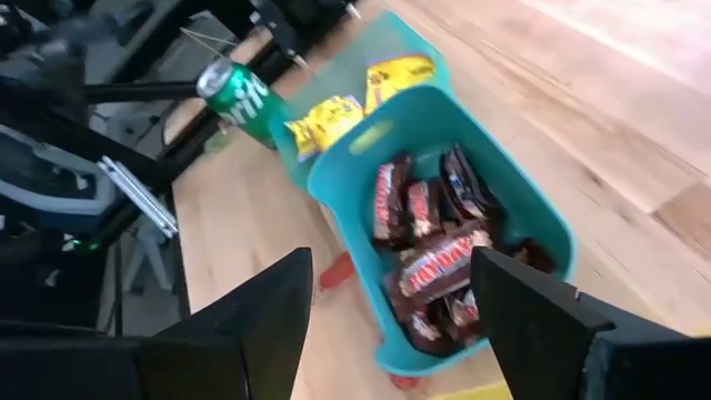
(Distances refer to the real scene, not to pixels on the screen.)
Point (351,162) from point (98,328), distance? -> Estimated: 242.8 centimeters.
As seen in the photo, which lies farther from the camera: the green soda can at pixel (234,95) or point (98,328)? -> I'd go with point (98,328).
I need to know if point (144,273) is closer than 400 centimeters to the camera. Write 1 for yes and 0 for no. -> 1
